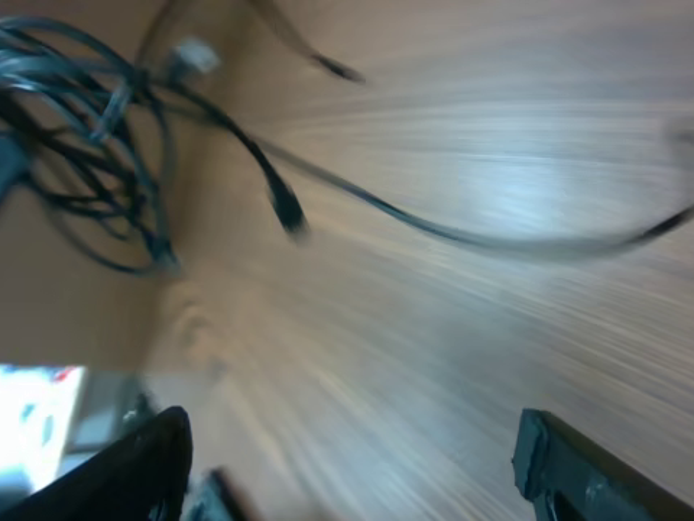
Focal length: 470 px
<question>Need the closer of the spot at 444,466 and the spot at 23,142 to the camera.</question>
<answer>spot at 23,142</answer>
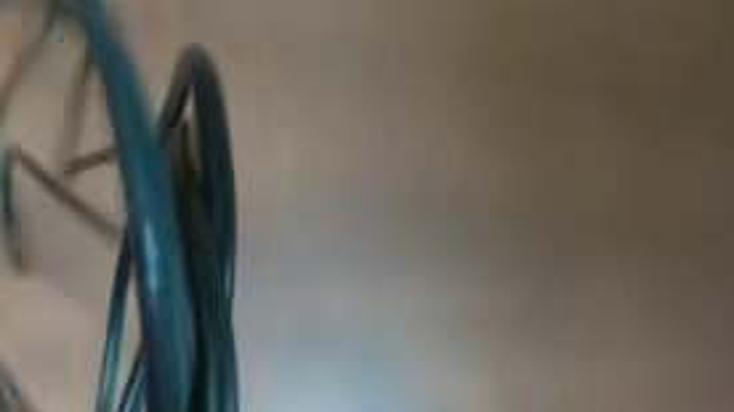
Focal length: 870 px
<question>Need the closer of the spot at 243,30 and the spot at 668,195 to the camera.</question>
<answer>spot at 243,30</answer>
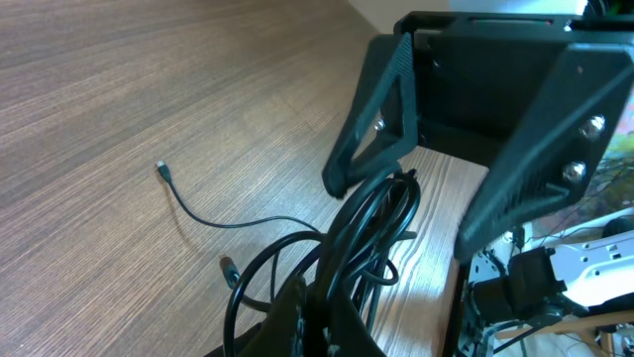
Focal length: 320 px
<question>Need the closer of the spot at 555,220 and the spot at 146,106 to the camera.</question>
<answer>spot at 146,106</answer>
